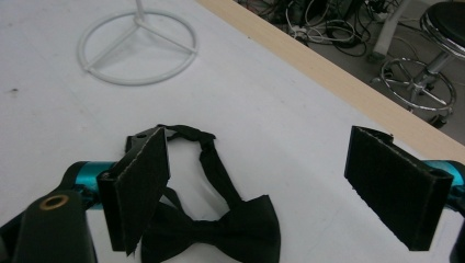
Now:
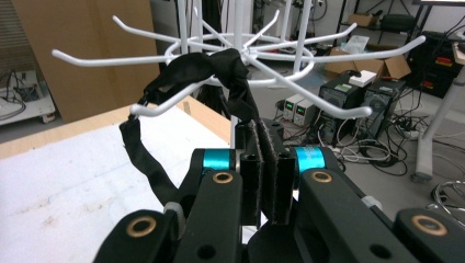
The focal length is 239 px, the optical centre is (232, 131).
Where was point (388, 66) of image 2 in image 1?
out of view
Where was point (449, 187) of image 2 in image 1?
[395, 65]
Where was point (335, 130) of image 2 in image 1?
[304, 9]
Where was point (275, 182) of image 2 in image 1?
on the gripper
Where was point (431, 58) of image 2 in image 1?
out of view
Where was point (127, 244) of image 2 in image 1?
on the gripper
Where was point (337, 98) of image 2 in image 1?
out of view
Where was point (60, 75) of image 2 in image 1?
out of view
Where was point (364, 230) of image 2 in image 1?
on the gripper
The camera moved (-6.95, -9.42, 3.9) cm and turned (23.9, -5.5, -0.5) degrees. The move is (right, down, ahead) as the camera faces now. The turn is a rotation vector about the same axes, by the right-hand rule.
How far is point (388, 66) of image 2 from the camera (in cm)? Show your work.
In image 1: out of view, so can't triangulate
Depth ≈ 202.6 cm
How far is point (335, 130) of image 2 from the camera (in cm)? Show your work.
In image 1: (304, 9)
Lens distortion: small
Without the rotation = (304, 9) rotated by (-23.9, 5.5, 0.5) degrees = (321, 117)
Disparity in x = 321 - 335 = -14 px
Pixels from centre = 321 - 232 = 89 px
Depth = (focal length · move right - pixels from centre · move ahead) / disparity = (239 · (-6.95) - 89 · 3.9) / (-14) = (-1661.05 - 347.1) / (-14) = -2008.15 / (-14) = 143.4 cm
